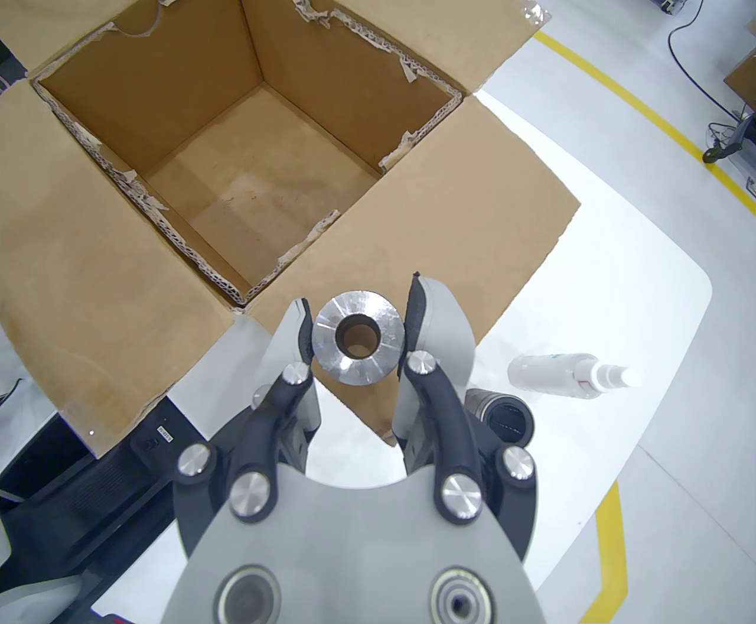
Prompt: Does the white bottle measure less than 0.017 m from side to side?
Response: No

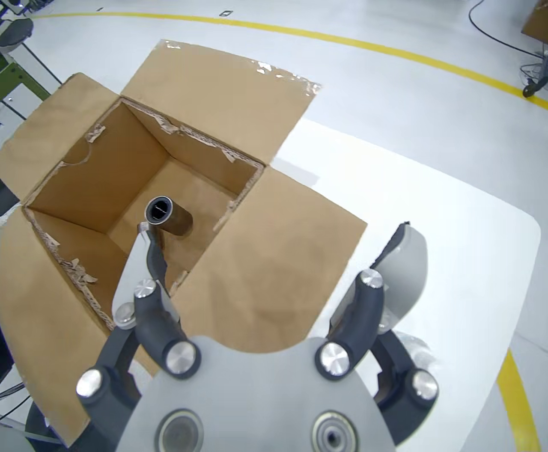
Prompt: Does the upright cylinder measure less than 0.09 m from side to side?
Response: Yes

